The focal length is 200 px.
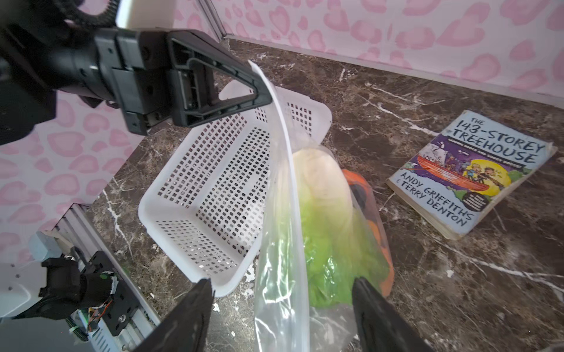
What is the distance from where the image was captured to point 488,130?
1.123 feet

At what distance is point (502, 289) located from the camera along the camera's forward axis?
28.3cm

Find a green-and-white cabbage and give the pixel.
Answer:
[323, 198]

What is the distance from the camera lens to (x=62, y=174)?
56.0 cm

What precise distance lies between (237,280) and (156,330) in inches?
9.62

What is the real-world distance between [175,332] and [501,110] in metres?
0.569

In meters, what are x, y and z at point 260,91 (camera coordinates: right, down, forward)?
(-0.017, -0.065, 0.162)

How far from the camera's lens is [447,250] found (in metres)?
0.317

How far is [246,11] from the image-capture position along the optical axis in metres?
0.616

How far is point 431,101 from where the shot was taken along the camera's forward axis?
0.416 meters

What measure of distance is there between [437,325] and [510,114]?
37.7 cm

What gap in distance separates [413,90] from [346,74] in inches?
6.18

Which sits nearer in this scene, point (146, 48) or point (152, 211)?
point (146, 48)

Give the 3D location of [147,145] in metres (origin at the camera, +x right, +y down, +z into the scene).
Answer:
(-0.411, -0.090, 0.612)

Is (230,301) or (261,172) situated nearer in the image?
(230,301)

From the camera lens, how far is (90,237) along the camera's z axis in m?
0.535

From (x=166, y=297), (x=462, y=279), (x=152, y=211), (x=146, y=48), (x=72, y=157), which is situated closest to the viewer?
(x=146, y=48)

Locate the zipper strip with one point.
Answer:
(283, 136)

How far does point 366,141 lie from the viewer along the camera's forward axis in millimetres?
423
